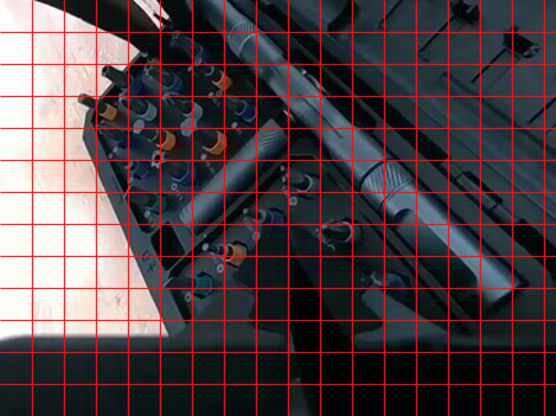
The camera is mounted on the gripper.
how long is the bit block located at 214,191 46 millimetres
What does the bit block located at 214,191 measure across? 11 millimetres
